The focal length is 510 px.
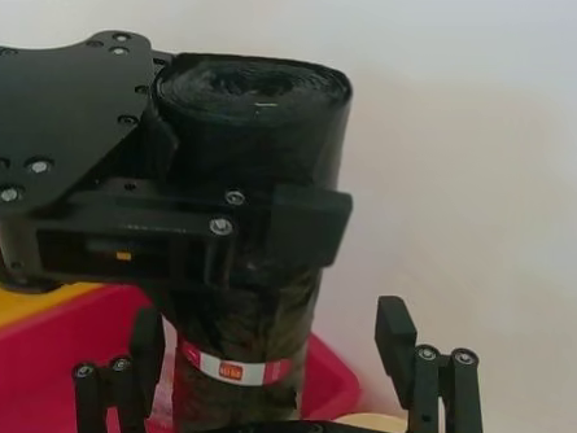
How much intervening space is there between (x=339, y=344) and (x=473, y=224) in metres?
0.14

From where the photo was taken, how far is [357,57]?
0.963ft

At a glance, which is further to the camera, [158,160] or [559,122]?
[559,122]

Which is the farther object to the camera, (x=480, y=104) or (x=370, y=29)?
(x=370, y=29)

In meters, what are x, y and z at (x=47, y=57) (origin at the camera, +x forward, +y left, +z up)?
(0.149, 0.074, 0.049)

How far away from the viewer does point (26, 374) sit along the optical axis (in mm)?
337

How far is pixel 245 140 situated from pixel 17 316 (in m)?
0.27

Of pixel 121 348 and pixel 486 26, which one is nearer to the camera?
pixel 486 26

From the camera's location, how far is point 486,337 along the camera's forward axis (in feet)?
0.95

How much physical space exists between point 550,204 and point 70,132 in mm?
214

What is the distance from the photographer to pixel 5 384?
32.8cm

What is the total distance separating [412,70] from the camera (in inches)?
10.80

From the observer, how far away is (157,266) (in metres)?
0.13

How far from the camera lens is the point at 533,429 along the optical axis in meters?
0.28

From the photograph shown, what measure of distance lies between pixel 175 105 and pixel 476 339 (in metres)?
0.23

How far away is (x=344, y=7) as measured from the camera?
0.954ft

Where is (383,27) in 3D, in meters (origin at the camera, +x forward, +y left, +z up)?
(0.279, -0.051, 0.103)

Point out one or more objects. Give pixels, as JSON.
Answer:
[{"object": "red-and-white label band", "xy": [227, 367]}]
